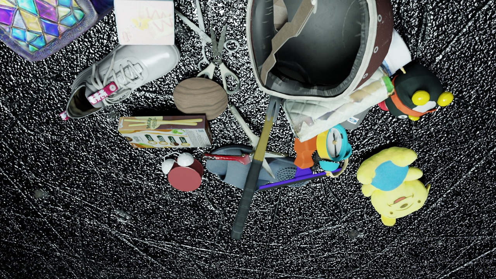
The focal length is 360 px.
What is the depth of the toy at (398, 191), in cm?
86.0
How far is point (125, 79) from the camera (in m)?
0.648
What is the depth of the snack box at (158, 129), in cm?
79.9
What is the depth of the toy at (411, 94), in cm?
71.2
